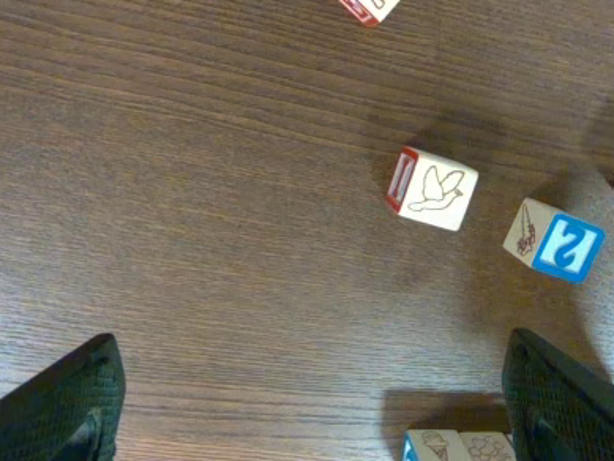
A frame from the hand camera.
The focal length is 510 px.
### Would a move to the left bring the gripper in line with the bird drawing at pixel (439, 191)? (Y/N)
N.

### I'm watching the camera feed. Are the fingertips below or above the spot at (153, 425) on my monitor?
Above.

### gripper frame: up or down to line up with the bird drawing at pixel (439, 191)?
Down.

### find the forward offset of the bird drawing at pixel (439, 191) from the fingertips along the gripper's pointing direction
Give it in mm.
138 millimetres.

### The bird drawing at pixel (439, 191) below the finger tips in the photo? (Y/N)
N.

